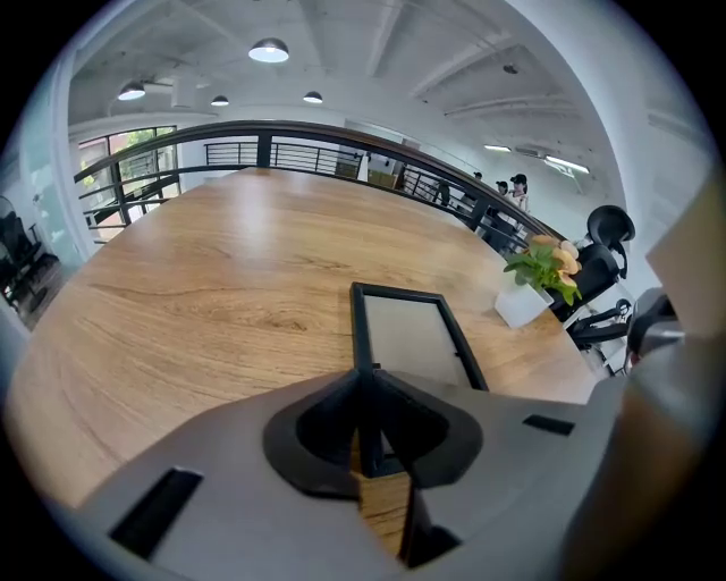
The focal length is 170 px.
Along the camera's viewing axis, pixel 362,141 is 63 centimetres out.
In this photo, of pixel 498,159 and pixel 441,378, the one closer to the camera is pixel 441,378.
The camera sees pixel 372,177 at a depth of 509 centimetres.
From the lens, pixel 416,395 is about 7 centimetres away.
